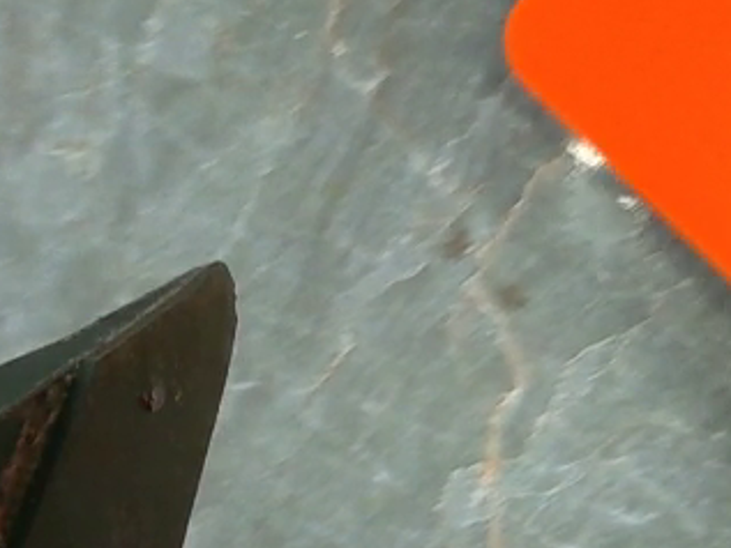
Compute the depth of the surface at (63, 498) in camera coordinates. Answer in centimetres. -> 10.0 cm
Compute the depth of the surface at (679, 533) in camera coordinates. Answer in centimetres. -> 30.6 cm
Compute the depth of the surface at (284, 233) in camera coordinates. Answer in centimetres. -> 32.4 cm
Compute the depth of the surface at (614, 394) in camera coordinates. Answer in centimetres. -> 29.9 cm
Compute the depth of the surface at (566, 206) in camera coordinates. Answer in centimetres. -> 28.6 cm
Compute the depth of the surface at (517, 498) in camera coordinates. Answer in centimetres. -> 32.3 cm
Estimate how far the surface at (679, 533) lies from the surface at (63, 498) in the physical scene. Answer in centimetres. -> 25.6 cm
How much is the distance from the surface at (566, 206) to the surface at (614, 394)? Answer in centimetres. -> 6.6 cm
